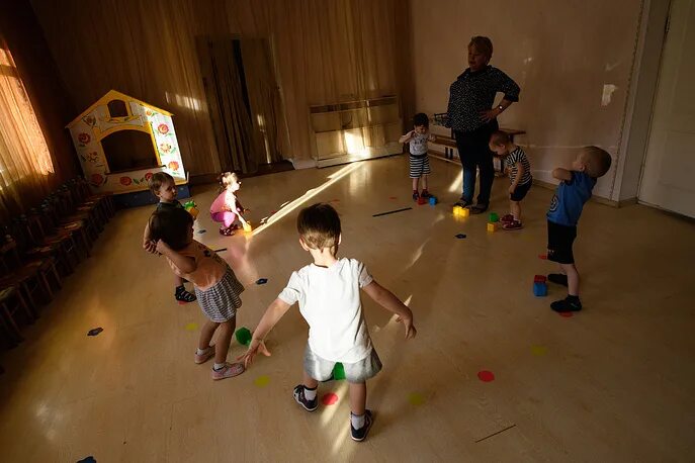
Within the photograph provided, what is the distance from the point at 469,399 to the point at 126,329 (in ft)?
5.93

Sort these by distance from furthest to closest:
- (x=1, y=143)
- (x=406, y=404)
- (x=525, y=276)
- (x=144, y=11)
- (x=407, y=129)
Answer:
1. (x=407, y=129)
2. (x=144, y=11)
3. (x=1, y=143)
4. (x=525, y=276)
5. (x=406, y=404)

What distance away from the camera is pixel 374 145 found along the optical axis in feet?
19.7

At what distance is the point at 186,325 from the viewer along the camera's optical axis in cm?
218

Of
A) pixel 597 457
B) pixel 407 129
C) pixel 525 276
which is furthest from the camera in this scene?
pixel 407 129

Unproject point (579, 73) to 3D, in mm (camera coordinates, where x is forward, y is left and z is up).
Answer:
(3314, -1910, 1305)

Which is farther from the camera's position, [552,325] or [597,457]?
[552,325]

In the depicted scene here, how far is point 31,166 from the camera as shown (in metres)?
3.30

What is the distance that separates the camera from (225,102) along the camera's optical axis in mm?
5613

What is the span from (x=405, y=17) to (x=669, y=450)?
19.2ft

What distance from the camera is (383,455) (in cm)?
134

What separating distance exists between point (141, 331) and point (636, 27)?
12.4 ft

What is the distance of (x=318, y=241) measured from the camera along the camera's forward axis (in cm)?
114

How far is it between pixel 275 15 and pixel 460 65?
246 centimetres

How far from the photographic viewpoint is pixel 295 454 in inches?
53.9

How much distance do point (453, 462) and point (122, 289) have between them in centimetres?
231

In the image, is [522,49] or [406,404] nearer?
[406,404]

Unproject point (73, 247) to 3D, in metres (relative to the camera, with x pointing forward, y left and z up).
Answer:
(3.11, 2.12, -0.12)

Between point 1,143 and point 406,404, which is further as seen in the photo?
point 1,143

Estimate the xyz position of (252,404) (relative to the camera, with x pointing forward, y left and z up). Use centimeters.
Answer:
(159, 38, -69)

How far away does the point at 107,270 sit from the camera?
2.97 m

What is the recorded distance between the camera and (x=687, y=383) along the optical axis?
4.93 ft

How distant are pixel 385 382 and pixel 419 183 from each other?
9.85 ft
